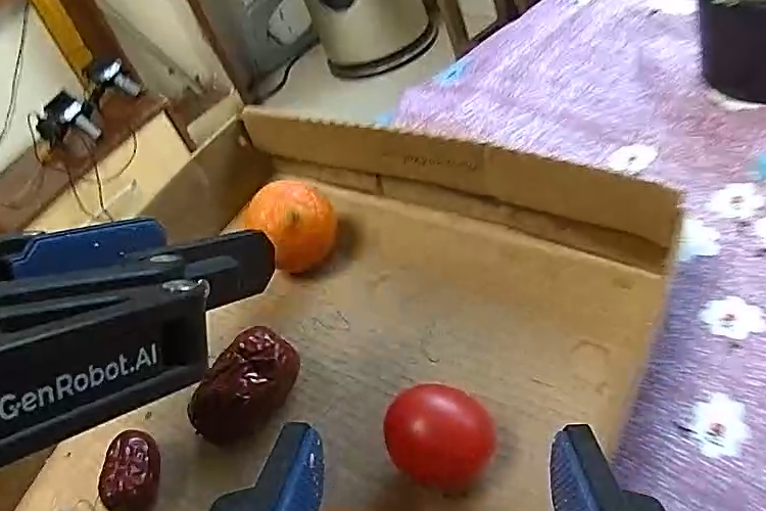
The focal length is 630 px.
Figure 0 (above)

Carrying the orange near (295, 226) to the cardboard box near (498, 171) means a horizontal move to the right in the frame.
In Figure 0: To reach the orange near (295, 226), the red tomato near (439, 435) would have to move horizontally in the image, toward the left.
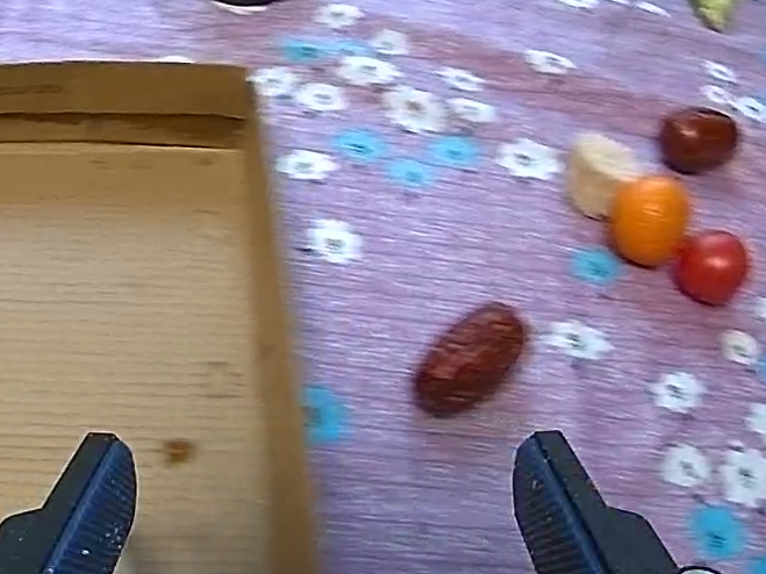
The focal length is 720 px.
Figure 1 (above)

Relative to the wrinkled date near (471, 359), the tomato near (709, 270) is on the right in the image.
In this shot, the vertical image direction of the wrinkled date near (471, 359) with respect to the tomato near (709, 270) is down.
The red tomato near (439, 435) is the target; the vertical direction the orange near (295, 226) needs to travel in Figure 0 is down.
